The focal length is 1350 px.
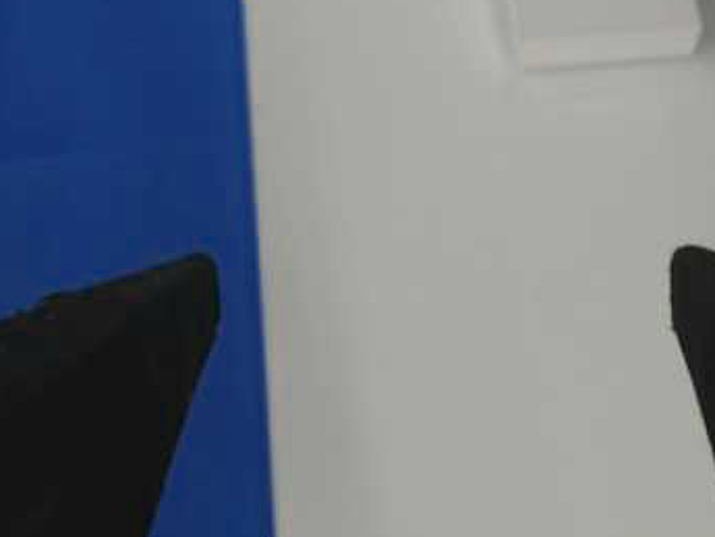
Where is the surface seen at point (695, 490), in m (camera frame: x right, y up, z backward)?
(0.087, -0.057, -0.343)

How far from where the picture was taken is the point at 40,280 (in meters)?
0.389

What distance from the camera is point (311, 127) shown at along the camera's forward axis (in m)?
0.405

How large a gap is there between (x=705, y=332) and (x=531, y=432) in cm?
21.5

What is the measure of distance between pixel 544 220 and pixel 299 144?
0.077 meters

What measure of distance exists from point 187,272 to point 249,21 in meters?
0.289

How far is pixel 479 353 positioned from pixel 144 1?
162 mm

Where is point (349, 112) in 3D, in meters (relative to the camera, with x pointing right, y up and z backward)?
(-0.002, 0.047, -0.406)

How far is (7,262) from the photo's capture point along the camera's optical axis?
0.393 m

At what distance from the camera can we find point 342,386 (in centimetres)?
36.6

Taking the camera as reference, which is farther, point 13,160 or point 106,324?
point 13,160

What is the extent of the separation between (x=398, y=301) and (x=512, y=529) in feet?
0.235

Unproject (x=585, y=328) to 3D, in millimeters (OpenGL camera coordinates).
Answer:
(62, -17, -367)

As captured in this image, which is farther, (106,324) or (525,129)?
(525,129)

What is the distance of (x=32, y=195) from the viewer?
40.2 centimetres

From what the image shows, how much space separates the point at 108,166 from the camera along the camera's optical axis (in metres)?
0.405

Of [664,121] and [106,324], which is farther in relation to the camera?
[664,121]

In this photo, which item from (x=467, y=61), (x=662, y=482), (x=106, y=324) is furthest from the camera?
(x=467, y=61)

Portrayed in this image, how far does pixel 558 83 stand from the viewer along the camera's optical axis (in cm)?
40.3

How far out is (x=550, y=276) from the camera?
1.230 ft

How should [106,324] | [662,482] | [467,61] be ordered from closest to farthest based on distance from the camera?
1. [106,324]
2. [662,482]
3. [467,61]

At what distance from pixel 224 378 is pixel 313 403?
0.026 m

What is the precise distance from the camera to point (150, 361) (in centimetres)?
13.4
